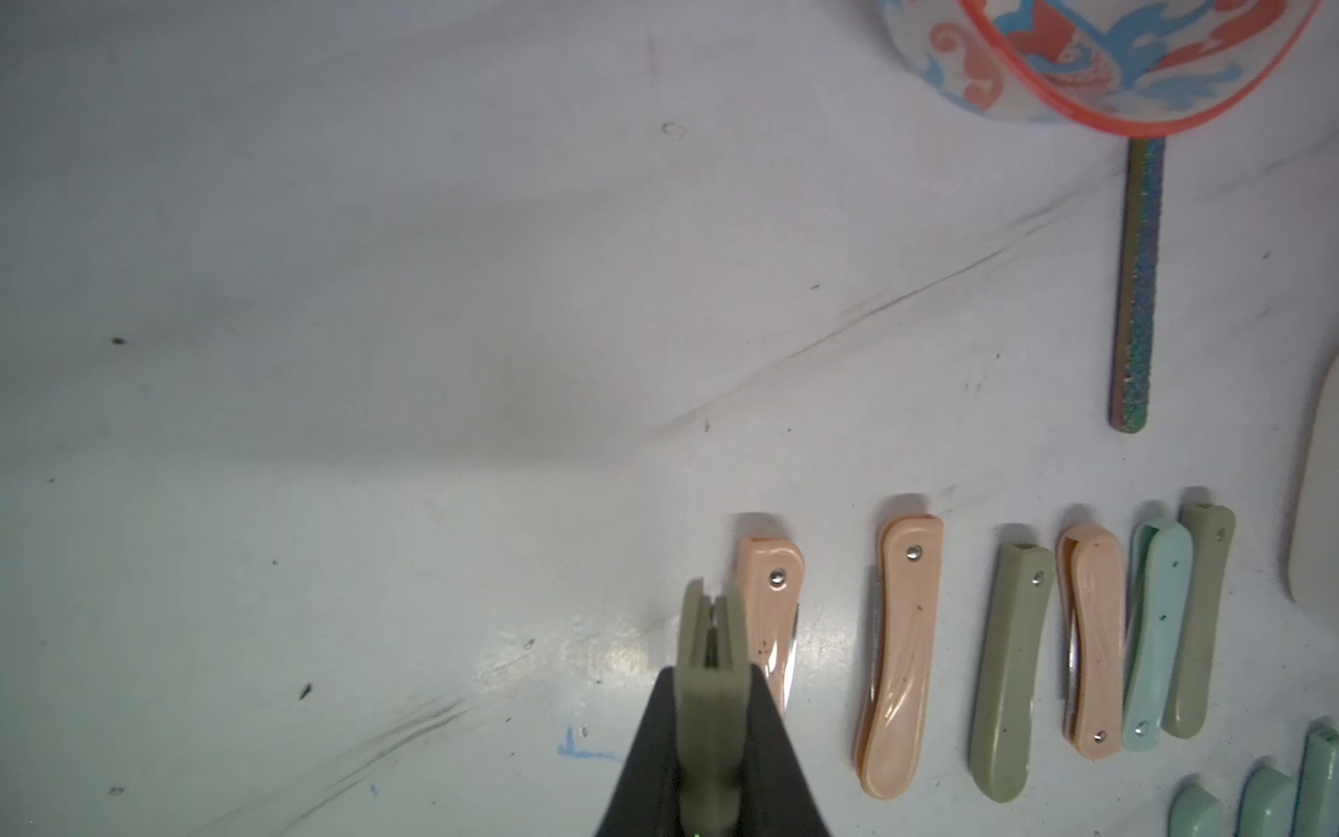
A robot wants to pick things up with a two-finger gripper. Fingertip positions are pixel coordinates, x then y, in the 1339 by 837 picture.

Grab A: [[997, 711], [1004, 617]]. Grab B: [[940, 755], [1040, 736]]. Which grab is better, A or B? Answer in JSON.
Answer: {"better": "B", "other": "too_narrow"}

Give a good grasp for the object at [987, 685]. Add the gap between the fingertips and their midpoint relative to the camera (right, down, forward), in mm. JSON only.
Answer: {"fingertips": [[955, 677], [1043, 663]], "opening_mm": 43, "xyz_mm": [121, 92, 186]}

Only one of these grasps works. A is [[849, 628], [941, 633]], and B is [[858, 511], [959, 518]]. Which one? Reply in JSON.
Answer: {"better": "A", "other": "off_balance"}

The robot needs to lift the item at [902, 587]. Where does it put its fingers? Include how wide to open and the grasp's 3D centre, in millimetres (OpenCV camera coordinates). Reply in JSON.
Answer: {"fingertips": [[844, 660], [943, 647]], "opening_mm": 42, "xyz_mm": [74, 80, 172]}

